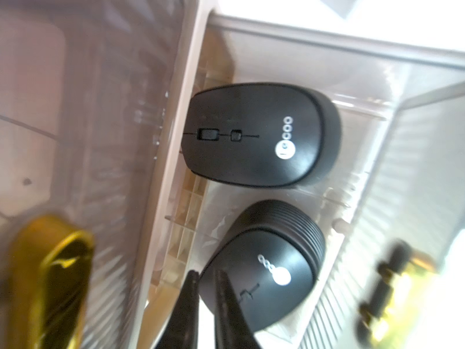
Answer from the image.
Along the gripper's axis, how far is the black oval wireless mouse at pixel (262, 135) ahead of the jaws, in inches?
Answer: Around 1.9 inches
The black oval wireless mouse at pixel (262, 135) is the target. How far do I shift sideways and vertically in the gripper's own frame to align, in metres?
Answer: Right 0.034 metres, up 0.055 metres
